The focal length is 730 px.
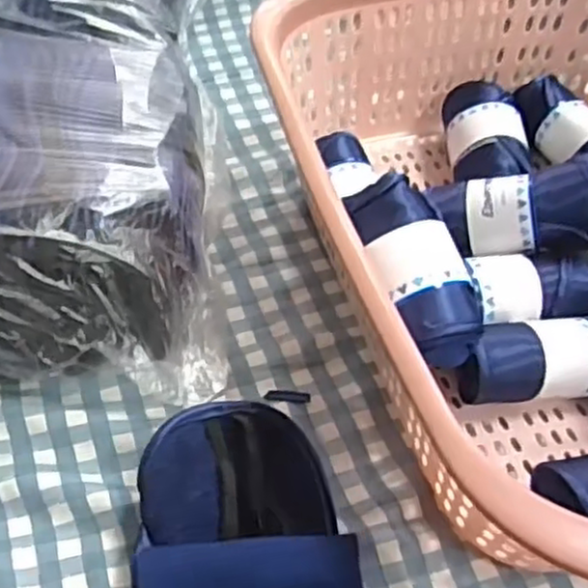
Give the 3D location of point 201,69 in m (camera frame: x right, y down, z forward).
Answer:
(-0.072, -0.171, 0.575)

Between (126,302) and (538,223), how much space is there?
0.218 meters

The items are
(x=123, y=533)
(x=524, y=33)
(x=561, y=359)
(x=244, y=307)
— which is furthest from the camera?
(x=524, y=33)

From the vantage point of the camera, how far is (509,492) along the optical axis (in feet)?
0.778

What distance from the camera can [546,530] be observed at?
0.232 meters

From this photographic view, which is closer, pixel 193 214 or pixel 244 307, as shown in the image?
pixel 193 214

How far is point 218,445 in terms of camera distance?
0.327 metres

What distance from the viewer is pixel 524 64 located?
51.9cm

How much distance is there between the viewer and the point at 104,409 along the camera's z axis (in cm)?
36.4

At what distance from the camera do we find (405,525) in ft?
1.091

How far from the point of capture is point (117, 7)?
1.490 feet

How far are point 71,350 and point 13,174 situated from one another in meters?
0.088

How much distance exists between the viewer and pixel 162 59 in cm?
44.0

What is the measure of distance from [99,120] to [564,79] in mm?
323

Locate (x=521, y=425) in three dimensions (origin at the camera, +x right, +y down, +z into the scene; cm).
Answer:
(11.5, 6.7, 37.5)

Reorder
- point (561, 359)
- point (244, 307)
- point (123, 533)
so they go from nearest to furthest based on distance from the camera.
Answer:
point (123, 533) < point (561, 359) < point (244, 307)

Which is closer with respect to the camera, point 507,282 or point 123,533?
point 123,533

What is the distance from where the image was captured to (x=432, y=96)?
20.26 inches

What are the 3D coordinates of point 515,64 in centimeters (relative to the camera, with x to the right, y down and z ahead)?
(14.7, -15.3, 51.8)

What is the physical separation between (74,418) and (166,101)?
0.182 metres

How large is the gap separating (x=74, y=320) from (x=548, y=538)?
0.745ft

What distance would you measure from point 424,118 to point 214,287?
223 millimetres

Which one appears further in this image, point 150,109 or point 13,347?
point 150,109
